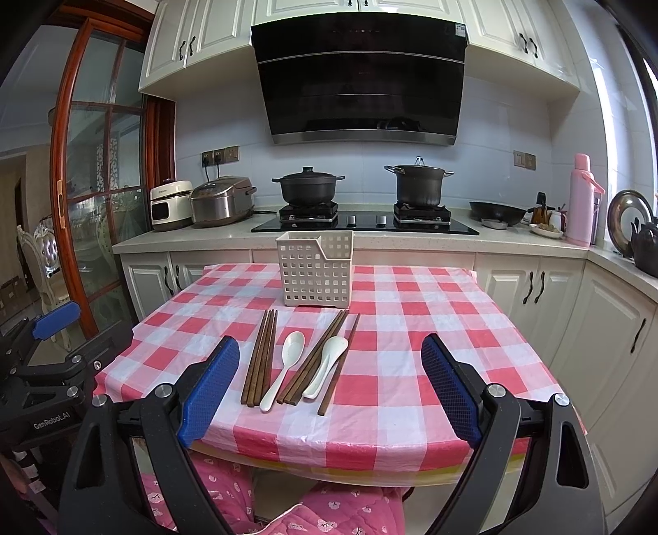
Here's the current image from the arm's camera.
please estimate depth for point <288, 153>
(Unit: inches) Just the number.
48.5
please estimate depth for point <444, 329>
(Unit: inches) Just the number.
16.8
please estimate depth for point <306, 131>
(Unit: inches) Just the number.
42.4
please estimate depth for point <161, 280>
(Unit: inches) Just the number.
36.0
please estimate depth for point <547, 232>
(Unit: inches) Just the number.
29.6
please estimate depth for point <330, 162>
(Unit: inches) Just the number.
48.3
